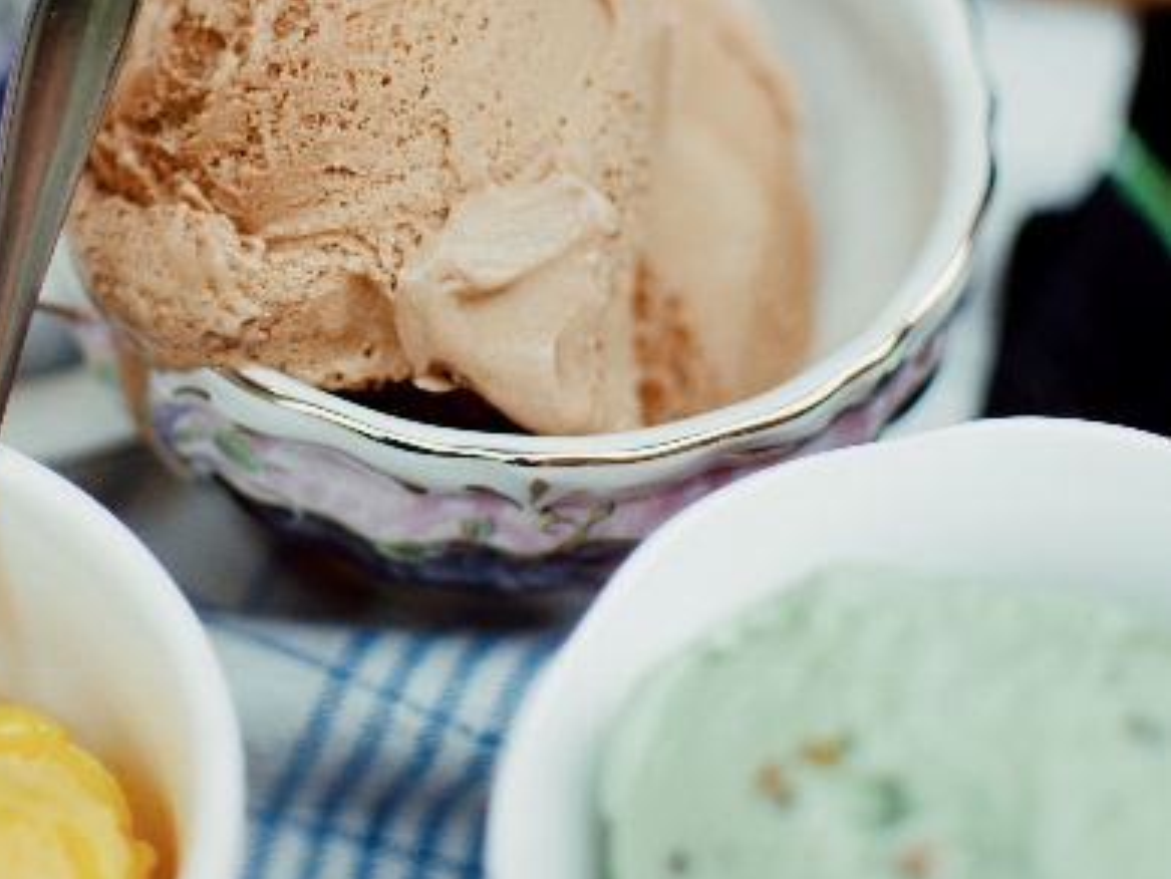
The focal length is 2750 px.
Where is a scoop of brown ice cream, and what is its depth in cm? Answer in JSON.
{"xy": [434, 149], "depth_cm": 27.3}
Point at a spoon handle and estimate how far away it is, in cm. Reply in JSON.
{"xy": [31, 197], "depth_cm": 25.7}
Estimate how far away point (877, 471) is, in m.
0.247
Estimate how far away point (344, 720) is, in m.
0.290
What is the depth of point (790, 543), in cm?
24.6
